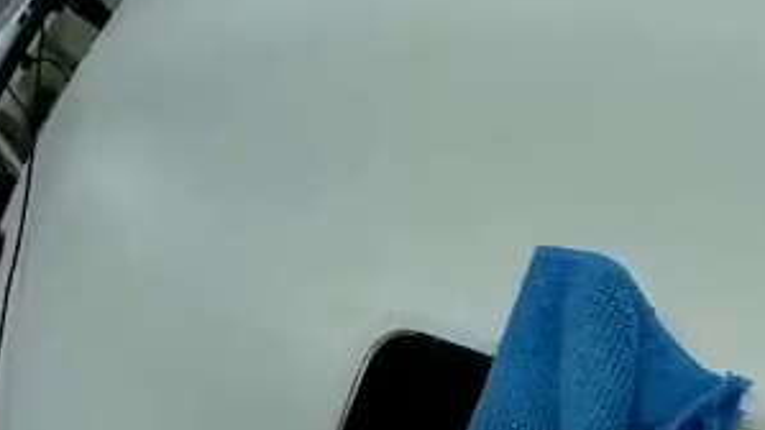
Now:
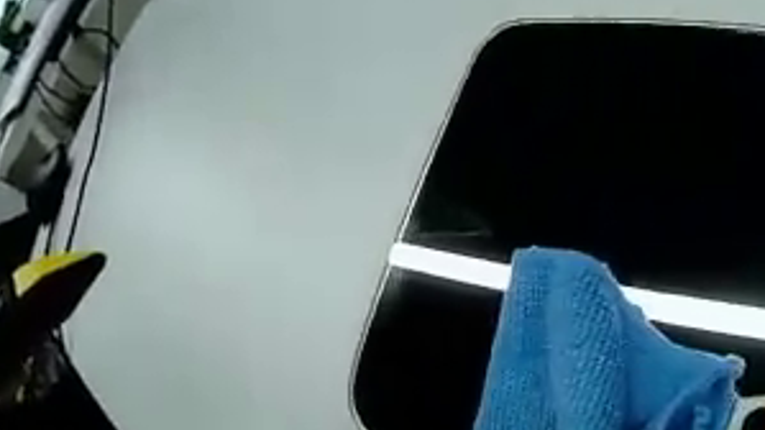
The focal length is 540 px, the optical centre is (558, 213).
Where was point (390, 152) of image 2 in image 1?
out of view
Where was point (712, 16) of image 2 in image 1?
hidden
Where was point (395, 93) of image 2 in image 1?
[287, 352]
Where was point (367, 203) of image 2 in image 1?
out of view
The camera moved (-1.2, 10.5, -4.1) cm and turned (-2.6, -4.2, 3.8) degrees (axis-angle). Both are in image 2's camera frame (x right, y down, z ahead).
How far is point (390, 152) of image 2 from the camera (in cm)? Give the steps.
In image 1: out of view, so can't triangulate
Estimated depth ~ 21.7 cm
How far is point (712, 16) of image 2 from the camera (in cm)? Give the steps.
In image 1: hidden, so can't triangulate
Estimated depth ~ 18.7 cm
